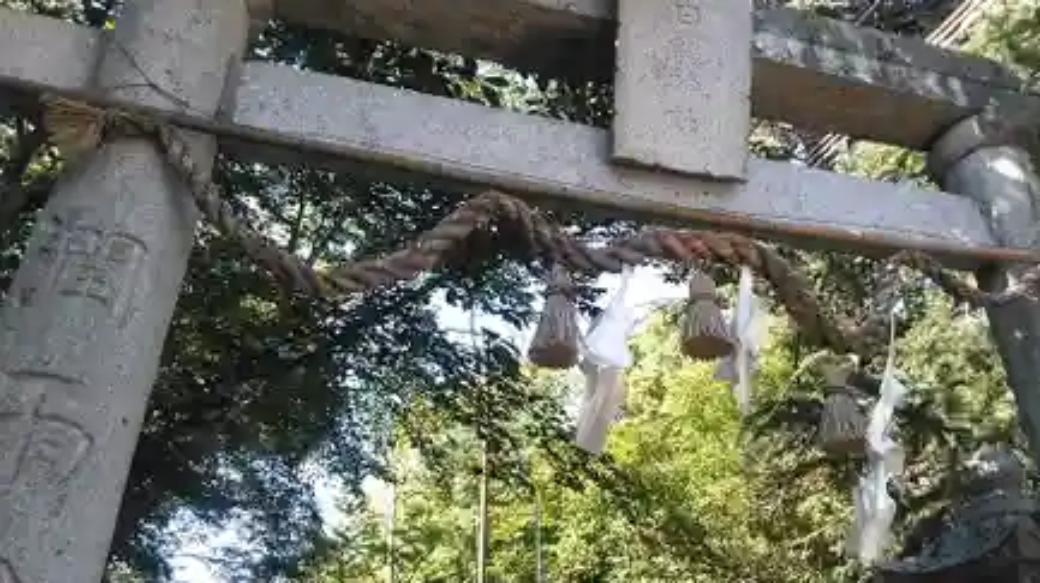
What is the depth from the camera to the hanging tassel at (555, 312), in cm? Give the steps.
Opposite edges: (565, 268), (540, 368)
Actual size across the line of sight ~ 38.4 cm
Size in pixels = sqrt((565 - 540)**2 + (368 - 268)**2) = 103 px
Focal length ~ 980 px
Distance from the camera = focal length * actual size / size in pixels = 980 * 38.4 / 103 = 365.4 cm
